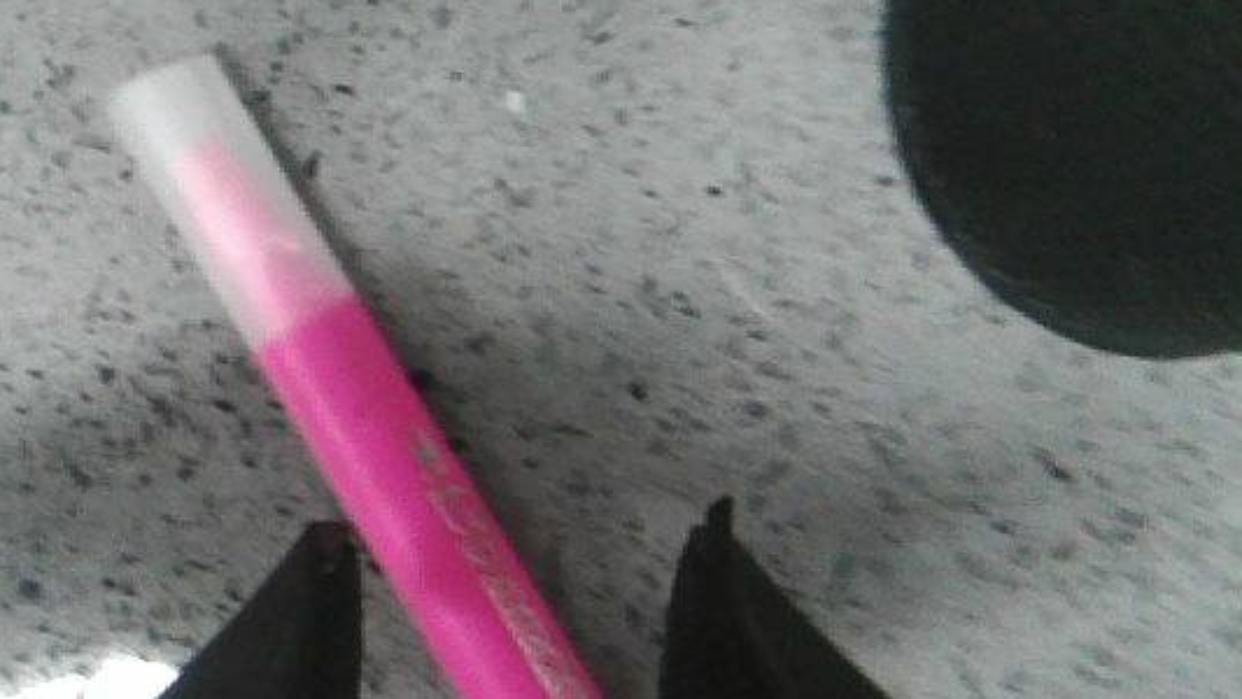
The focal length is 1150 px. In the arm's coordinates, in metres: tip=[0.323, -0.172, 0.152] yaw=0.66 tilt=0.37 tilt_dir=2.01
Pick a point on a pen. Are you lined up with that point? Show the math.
Pen: at (404, 516)
Spot straight below the gripper: (493, 547)
Gap right in the picture ≈ -0.011 m
Gap up in the picture ≈ 0.004 m
Picture right, in the arm's axes = (cos(yaw), sin(yaw)) = (cos(0.66), sin(0.66)) = (0.790, 0.613)
Picture up, in the arm's axes = (-sin(yaw), cos(yaw)) = (-0.613, 0.790)
Move = gap right * picture right + gap up * picture up = -0.011 * (0.790, 0.613) + 0.004 * (-0.613, 0.790) = (-0.011, -0.004) m
Goal = tip + move = (0.323, -0.172) + (-0.011, -0.004) = (0.312, -0.176) m
Distance to move = sqrt((-0.011)^2 + (-0.004)^2) = 0.012 m
Lined up (within 0.02 m)? 0.012 < 0.02, so yes
